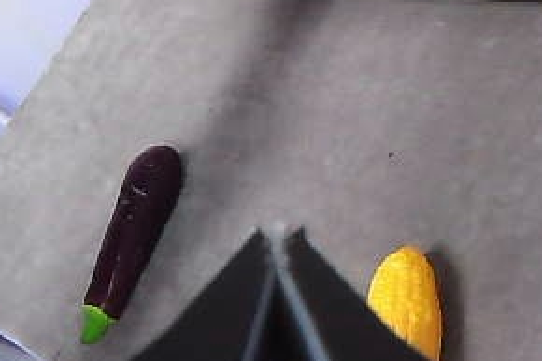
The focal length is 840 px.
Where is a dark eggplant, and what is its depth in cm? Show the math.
Location: (129, 231)
Edge pixels: (97, 342), (166, 146)
Size in pixels = sqrt((166 - 97)^2 + (342 - 146)^2) = 208 px
Real size: about 16.5 cm
Distance from the camera = focal length * real size / size in pixels = 840 * 16.5 / 208 = 66.6 cm
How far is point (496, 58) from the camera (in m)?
0.587
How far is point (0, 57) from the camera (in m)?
1.612
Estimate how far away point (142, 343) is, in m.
0.643
